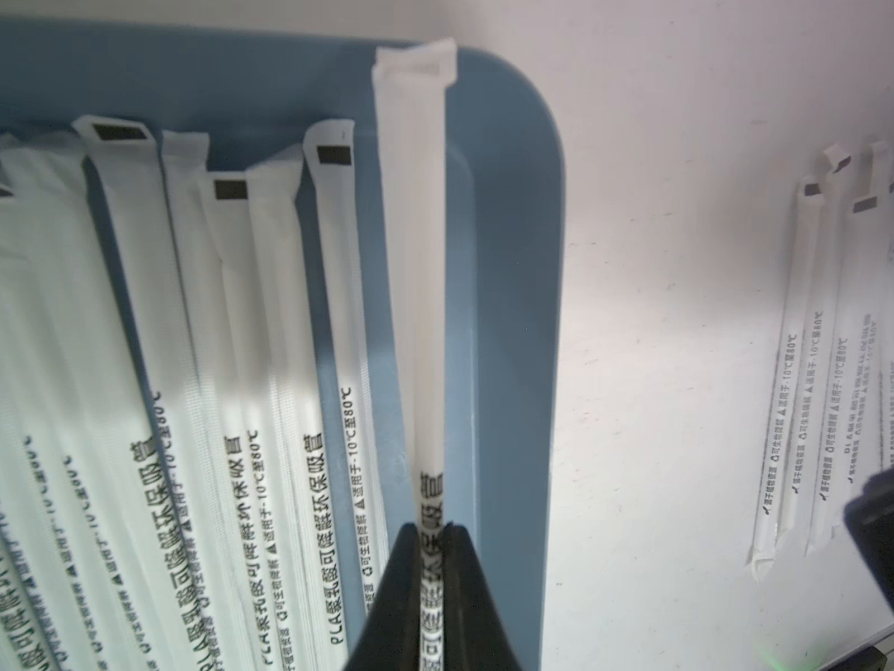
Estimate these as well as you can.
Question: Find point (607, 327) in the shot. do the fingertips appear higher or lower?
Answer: Lower.

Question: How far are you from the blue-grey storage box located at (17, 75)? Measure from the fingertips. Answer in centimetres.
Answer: 13.2 cm.

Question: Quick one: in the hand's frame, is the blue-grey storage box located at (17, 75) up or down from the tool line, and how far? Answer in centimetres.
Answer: 9.7 cm up.

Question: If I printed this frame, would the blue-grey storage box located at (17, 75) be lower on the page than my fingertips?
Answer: No.

